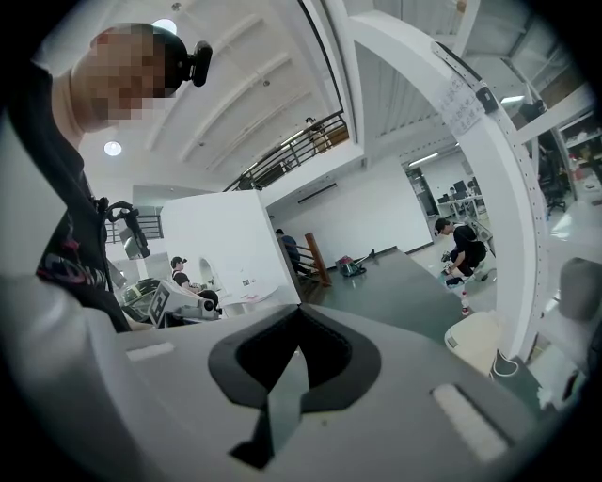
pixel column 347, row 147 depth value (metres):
2.7
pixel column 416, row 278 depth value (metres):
1.8
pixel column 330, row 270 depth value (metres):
4.4
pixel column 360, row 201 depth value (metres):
3.9
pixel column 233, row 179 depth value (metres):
7.0
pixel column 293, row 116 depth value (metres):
4.8
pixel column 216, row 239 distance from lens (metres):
2.2
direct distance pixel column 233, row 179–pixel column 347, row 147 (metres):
6.5
